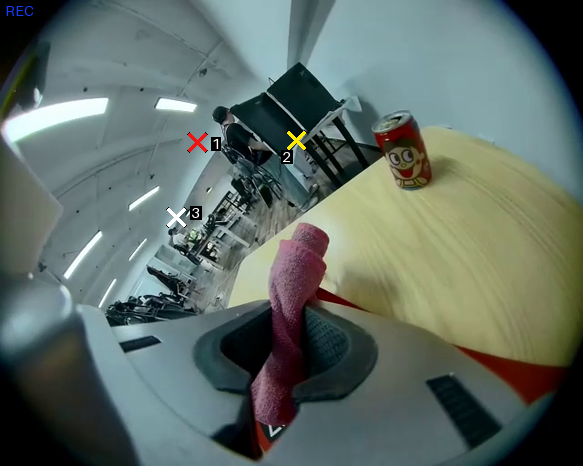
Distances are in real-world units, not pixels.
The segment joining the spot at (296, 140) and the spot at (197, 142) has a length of 443 cm.
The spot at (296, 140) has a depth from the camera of 92 cm.
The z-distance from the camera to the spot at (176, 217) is 432 cm.
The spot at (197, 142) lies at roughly 345 cm from the camera.
